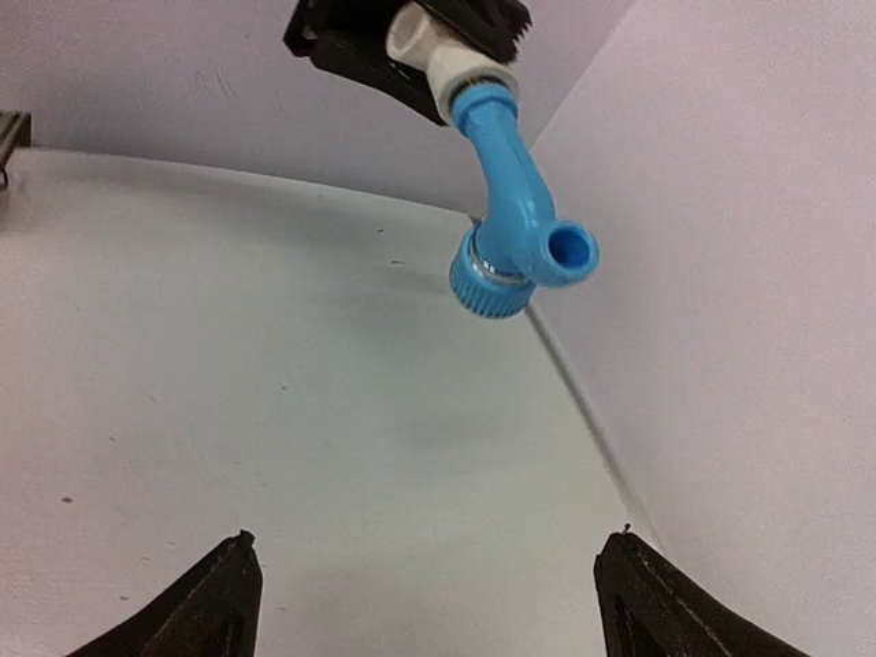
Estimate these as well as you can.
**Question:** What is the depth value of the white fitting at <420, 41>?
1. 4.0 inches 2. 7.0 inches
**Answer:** 2

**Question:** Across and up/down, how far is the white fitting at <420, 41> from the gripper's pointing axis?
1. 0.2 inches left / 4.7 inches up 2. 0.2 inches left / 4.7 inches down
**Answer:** 1

